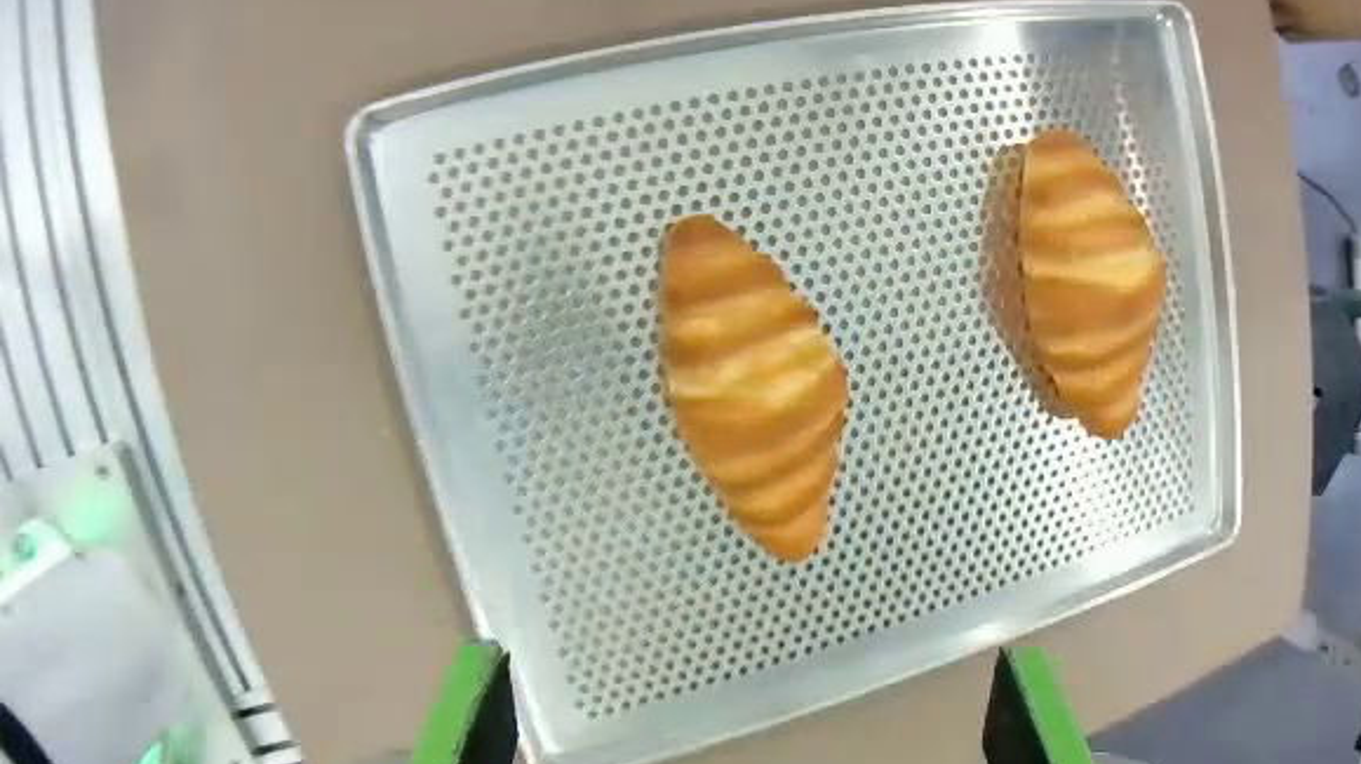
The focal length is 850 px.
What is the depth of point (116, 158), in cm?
27.4
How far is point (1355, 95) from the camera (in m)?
1.492
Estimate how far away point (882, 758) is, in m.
0.421
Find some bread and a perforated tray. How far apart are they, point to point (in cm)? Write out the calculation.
Bread: pixel (755, 377), depth ≈ 31.6 cm
Perforated tray: pixel (520, 191), depth ≈ 32.6 cm
Offset across the image ≈ 12.1 cm
Depth offset = 32.6 - 31.6 = 1.0 cm
Distance = sqrt(offset across the image^2 + depth offset^2) = sqrt(12.1^2 + 1.0^2) = 12.1 cm
